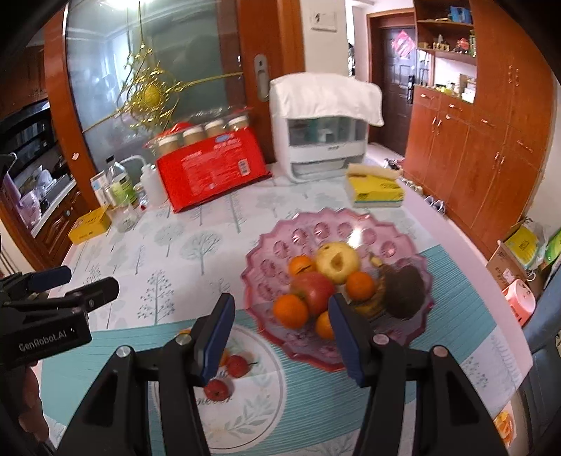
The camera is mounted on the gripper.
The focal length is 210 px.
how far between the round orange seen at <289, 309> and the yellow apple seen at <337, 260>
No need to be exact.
12cm
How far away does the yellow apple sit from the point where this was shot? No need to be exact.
31cm
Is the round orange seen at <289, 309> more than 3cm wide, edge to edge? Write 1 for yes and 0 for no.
1
